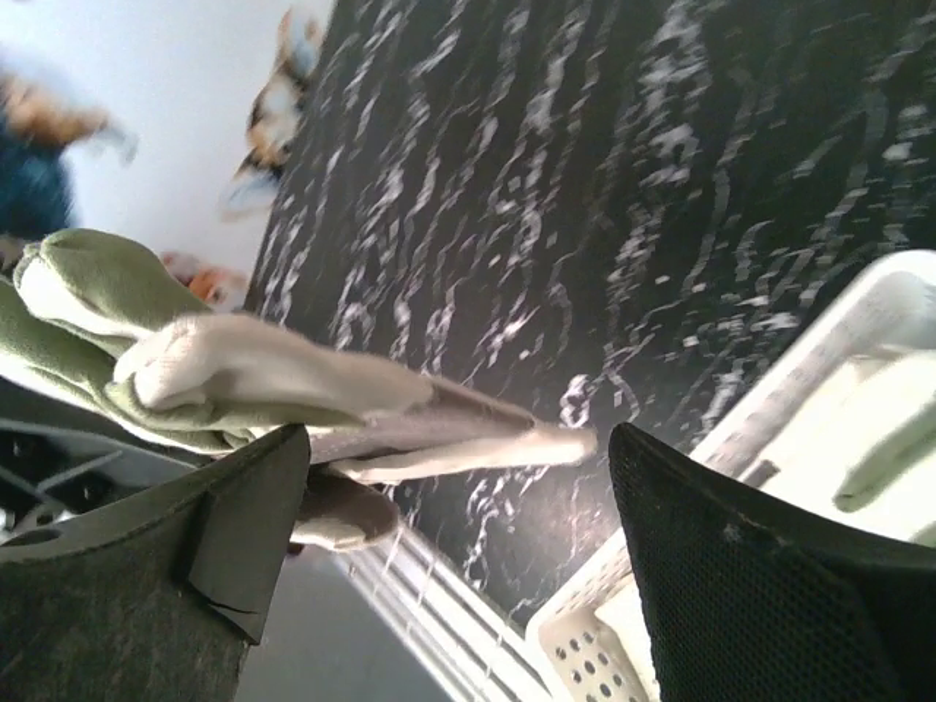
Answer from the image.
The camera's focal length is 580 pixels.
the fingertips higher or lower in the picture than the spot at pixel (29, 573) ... higher
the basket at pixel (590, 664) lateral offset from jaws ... 8 cm to the right
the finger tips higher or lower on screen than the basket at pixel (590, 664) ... higher
